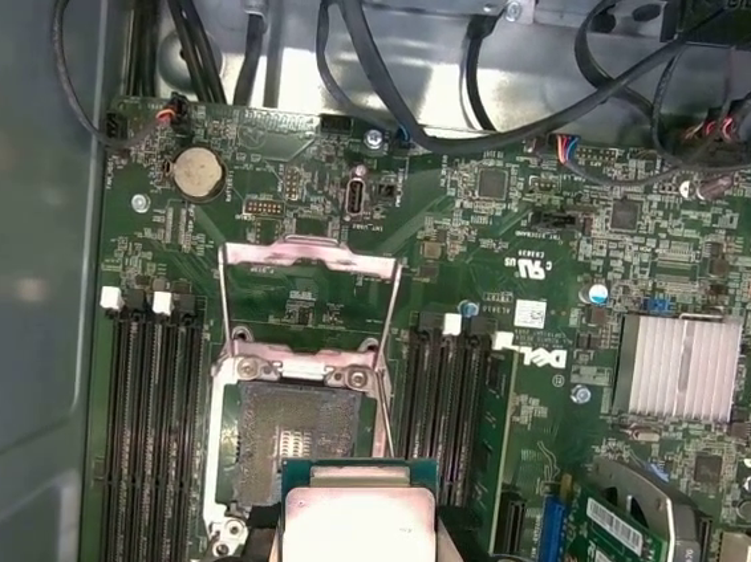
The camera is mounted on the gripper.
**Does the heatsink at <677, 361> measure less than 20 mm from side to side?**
No

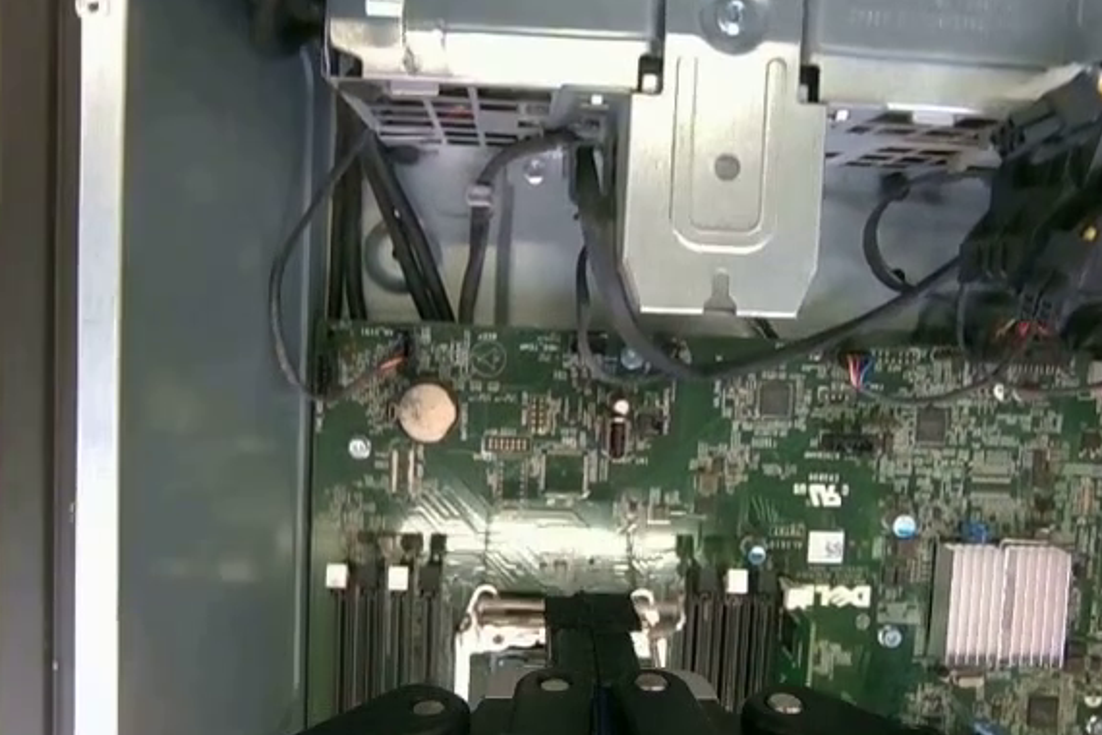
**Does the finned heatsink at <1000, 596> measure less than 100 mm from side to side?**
Yes

